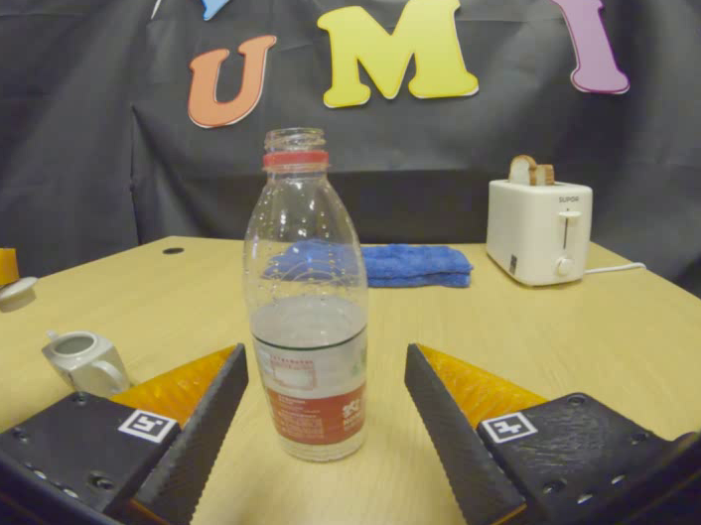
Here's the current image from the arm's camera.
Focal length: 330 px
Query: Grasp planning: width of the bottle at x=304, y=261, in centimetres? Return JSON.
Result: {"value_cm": 5.8}
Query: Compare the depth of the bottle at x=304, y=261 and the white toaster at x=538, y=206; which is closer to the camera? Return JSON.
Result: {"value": "bottle"}
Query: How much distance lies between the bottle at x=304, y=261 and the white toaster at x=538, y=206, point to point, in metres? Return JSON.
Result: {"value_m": 0.398}
